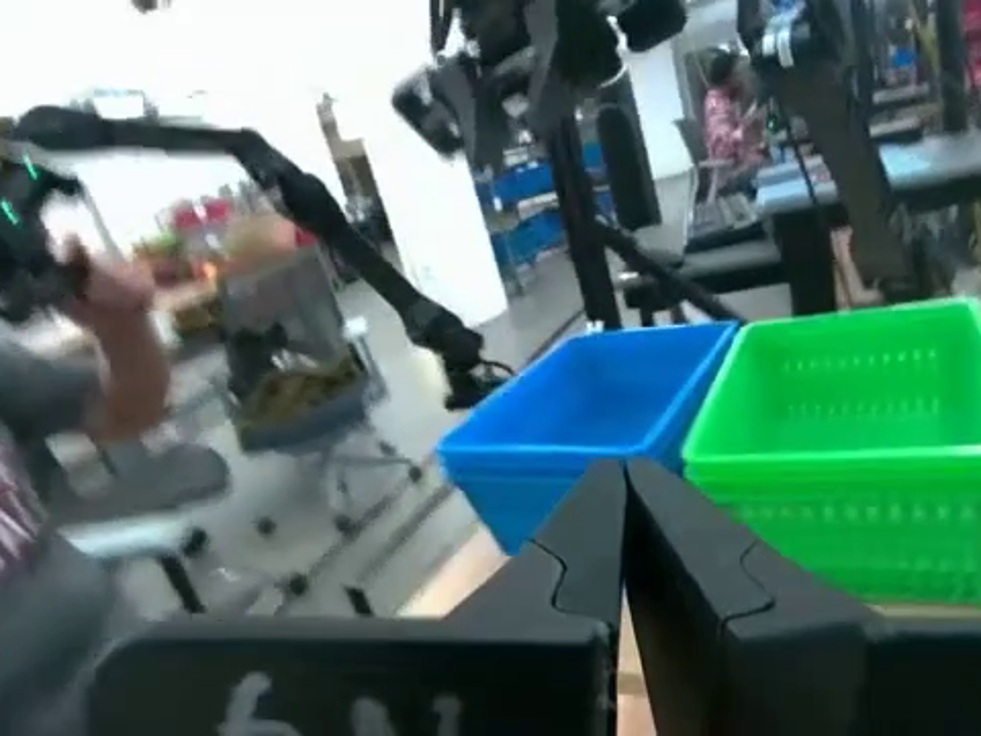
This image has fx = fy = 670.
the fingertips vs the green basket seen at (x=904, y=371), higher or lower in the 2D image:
lower
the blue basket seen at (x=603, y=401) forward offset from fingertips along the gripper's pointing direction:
32cm
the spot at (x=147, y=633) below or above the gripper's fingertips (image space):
below
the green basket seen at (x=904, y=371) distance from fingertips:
30cm
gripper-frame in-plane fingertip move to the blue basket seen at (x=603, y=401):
2cm to the right / 12cm down
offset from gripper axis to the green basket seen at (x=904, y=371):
17cm to the right / 7cm down
